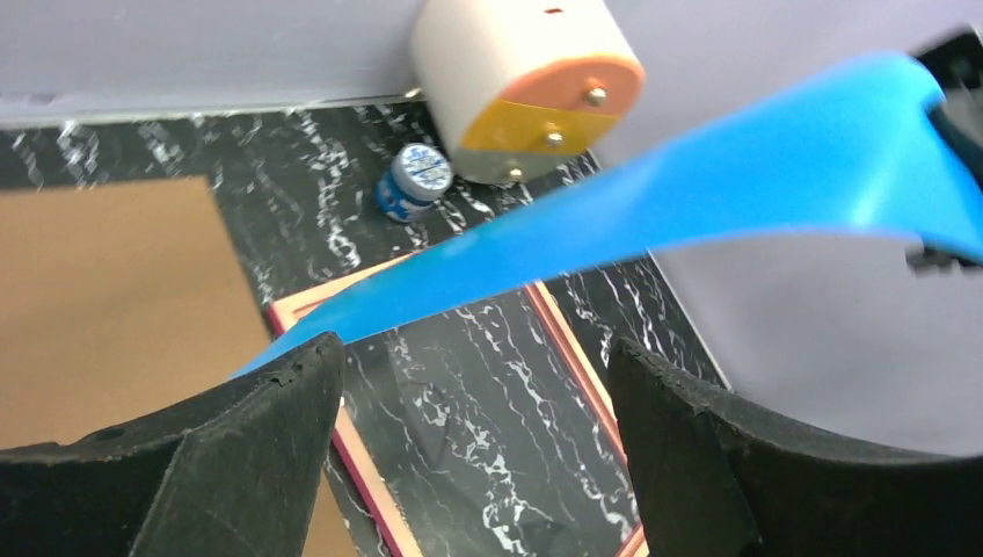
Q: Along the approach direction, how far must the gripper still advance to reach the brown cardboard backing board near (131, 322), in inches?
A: 5.8
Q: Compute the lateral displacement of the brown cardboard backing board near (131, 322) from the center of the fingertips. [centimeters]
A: 27.9 to the left
